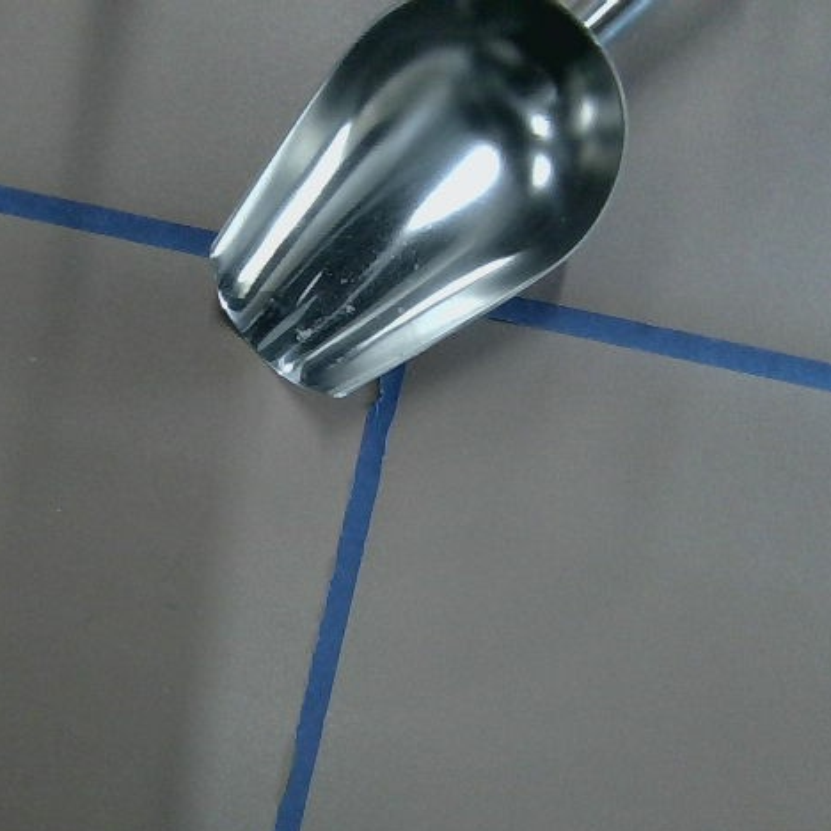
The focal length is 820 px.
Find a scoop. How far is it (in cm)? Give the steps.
Location: (448, 167)
Edges: (323, 85), (557, 264)
Apparent size = √((557 − 323)² + (264 − 85)²) = 295 px
Actual size ≈ 9.9 cm
Distance = focal length × actual size ÷ apparent size = 820 × 9.9 ÷ 295 = 27.5 cm
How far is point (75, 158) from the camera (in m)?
0.309
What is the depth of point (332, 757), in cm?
32.6
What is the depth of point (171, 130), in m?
0.307
